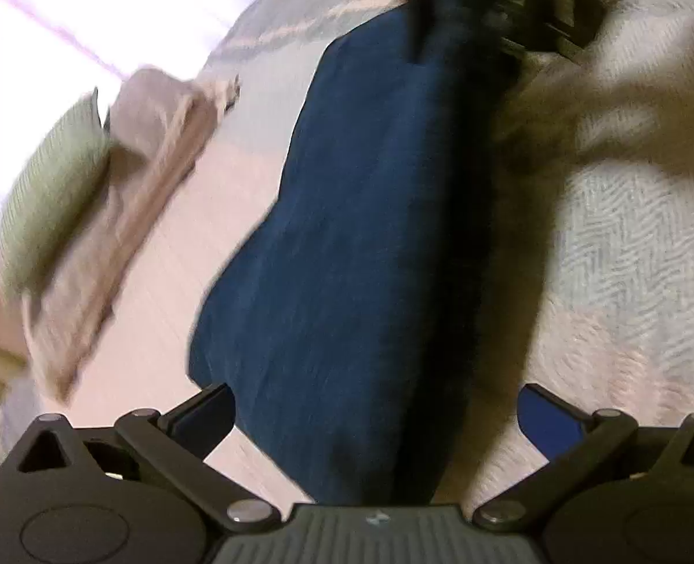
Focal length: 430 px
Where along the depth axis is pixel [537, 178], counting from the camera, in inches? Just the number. 9.2
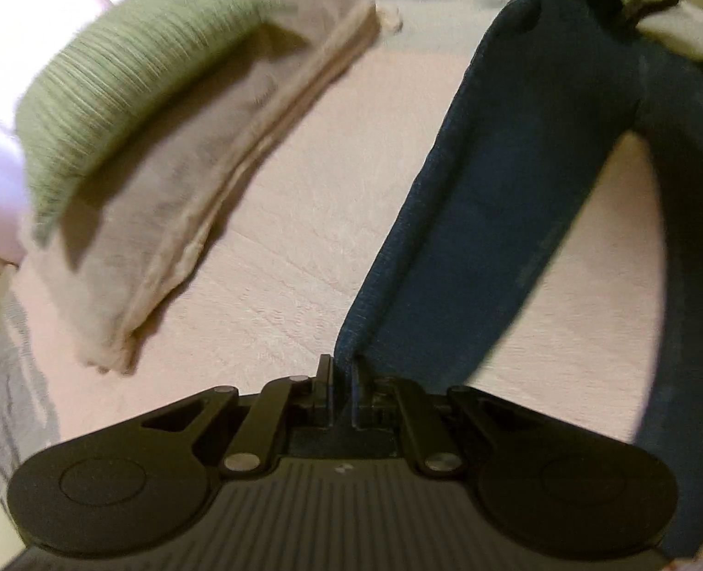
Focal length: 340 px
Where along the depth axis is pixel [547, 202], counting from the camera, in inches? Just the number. 10.4
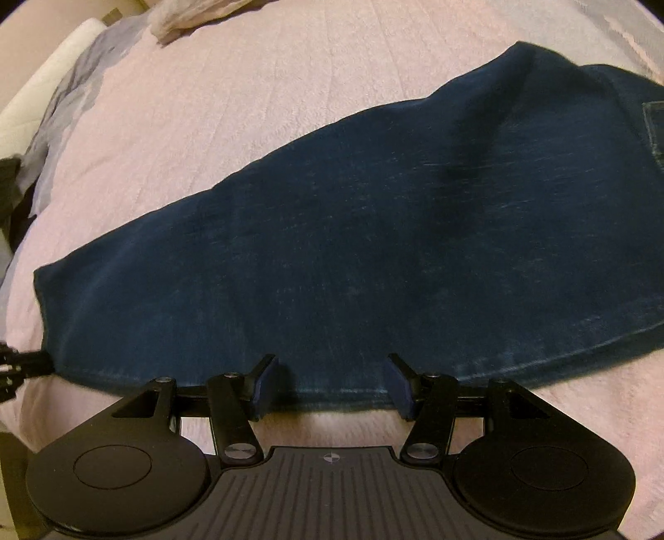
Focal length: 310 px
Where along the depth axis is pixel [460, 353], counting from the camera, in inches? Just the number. 4.3
